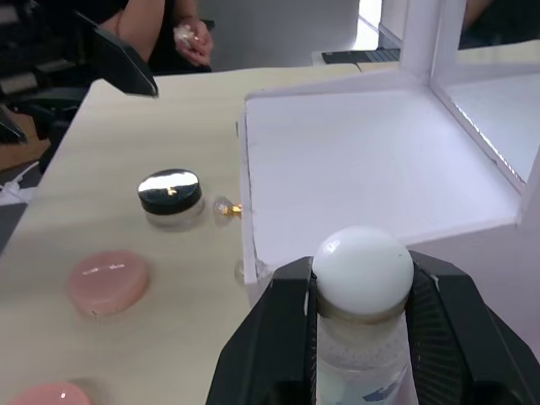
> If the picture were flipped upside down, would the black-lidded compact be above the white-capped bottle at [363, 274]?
no
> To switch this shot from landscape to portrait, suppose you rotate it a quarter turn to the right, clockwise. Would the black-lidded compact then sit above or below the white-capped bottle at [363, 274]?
above
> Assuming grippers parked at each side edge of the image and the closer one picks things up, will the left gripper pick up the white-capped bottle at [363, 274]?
no
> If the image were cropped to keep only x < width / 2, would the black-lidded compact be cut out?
no
